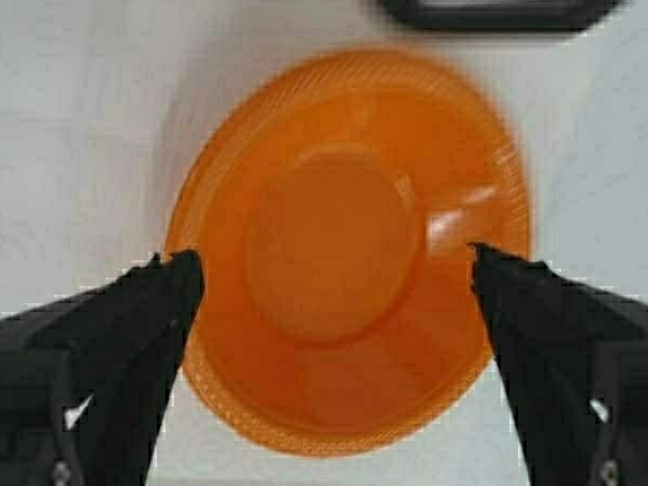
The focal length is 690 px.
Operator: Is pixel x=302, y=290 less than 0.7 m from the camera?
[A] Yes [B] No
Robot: [A]
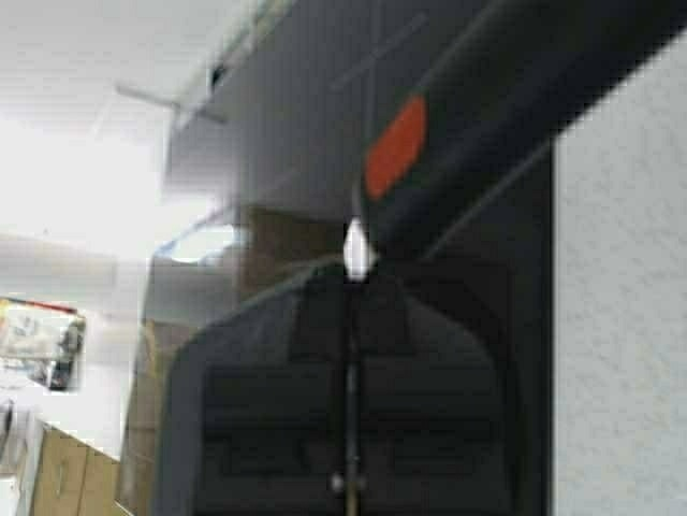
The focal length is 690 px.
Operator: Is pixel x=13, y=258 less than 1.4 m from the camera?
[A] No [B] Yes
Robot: [B]
